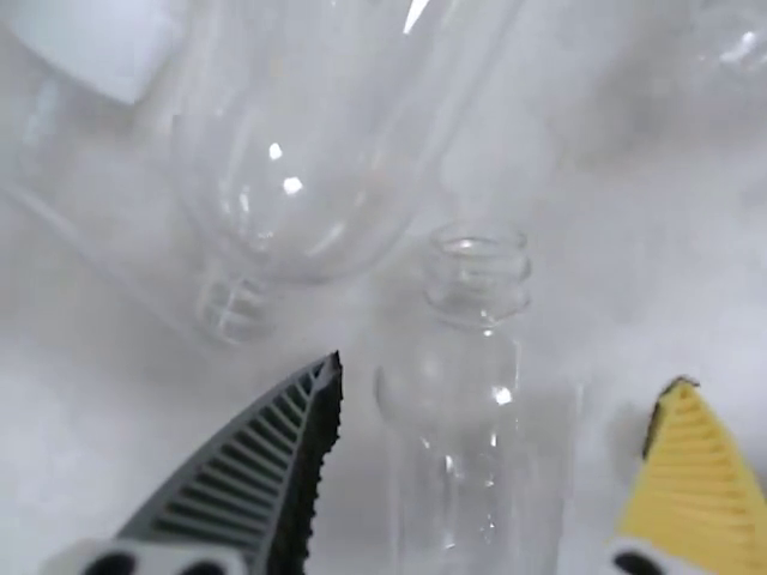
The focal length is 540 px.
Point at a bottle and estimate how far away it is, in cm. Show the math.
Pixel: (446, 371)
Endpoints: (376, 393), (516, 403)
Size in pixels = √((516 - 376)² + (403 - 393)²) = 140 px
Real size ≈ 3.4 cm
Distance = focal length · real size / size in pixels = 540 · 3.4 / 140 = 13.1 cm
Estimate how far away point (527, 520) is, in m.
0.15
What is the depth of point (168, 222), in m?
0.11
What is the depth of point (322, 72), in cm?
9.6
